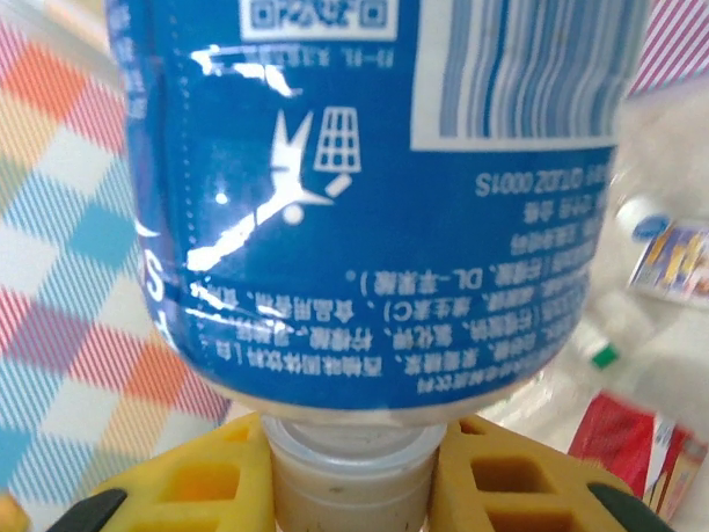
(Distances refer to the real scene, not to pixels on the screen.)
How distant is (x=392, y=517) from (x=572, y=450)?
0.900ft

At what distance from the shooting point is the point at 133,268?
742mm

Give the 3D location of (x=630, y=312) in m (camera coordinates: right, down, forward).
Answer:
(0.216, 0.036, 0.357)

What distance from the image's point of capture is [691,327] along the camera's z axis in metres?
0.326

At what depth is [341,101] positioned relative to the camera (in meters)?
0.036

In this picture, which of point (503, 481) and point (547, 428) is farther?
point (547, 428)

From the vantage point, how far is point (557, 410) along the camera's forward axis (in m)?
0.368

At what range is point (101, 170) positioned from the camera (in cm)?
71.9

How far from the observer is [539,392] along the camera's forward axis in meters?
0.387

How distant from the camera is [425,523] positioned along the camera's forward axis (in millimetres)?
61

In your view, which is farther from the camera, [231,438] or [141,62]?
[231,438]

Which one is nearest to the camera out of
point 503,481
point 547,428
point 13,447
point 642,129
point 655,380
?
point 503,481

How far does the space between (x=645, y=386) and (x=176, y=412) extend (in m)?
0.701

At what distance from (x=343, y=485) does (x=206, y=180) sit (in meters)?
0.045

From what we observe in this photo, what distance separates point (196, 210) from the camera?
0.043m

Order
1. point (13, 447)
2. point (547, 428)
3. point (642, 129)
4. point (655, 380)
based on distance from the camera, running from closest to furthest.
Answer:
point (655, 380)
point (547, 428)
point (642, 129)
point (13, 447)

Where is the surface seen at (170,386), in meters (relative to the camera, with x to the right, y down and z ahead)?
(-0.315, 0.206, 0.770)

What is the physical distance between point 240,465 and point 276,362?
0.034 metres

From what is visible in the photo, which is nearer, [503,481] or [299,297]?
[299,297]

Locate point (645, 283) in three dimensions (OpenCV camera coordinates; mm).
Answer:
(219, 13, 344)

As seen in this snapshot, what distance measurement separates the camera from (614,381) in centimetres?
34.6

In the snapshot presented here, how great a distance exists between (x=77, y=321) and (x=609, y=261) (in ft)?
2.350

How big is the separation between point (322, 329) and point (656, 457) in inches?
11.77
